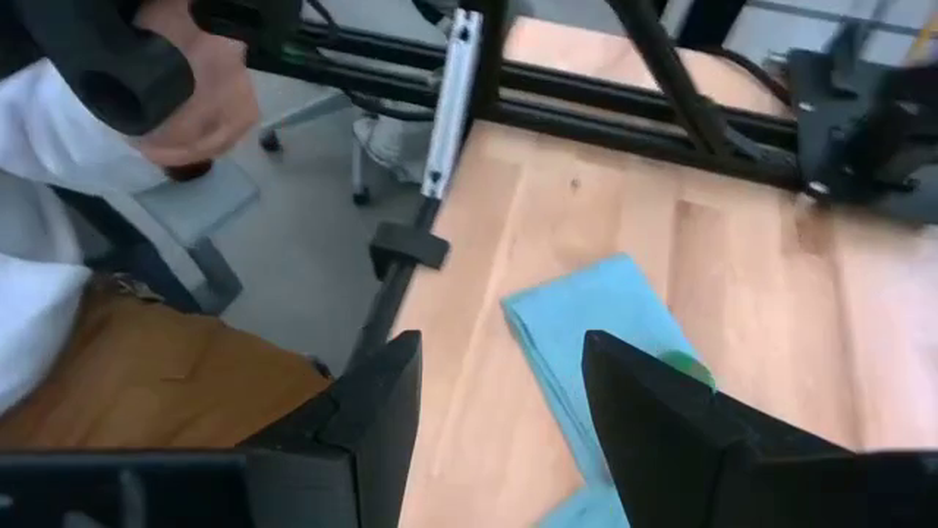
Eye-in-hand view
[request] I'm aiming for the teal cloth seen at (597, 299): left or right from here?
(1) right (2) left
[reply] (1)
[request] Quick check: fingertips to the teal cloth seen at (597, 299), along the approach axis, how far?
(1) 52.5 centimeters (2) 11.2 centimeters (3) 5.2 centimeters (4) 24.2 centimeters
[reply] (4)
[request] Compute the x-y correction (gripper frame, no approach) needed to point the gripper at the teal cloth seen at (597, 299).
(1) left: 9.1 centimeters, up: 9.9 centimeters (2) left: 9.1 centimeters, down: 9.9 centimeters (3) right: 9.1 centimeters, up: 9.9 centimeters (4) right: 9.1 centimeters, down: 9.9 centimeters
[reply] (4)
